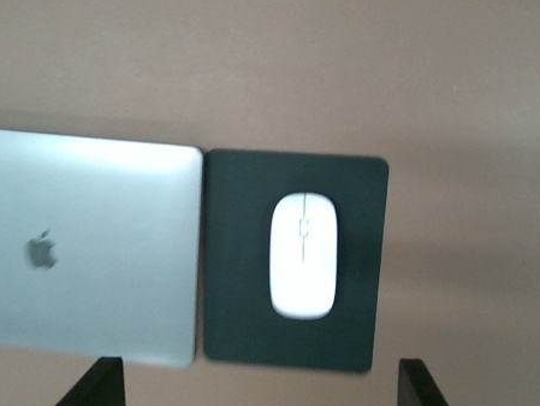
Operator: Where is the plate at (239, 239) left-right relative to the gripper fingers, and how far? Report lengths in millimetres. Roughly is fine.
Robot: Not in this picture
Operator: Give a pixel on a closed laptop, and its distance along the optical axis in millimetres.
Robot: (46, 249), 436 millimeters
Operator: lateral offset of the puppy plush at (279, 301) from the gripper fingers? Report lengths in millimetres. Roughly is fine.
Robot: No puppy plush in view
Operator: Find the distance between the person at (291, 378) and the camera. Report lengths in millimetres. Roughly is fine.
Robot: Person not visible
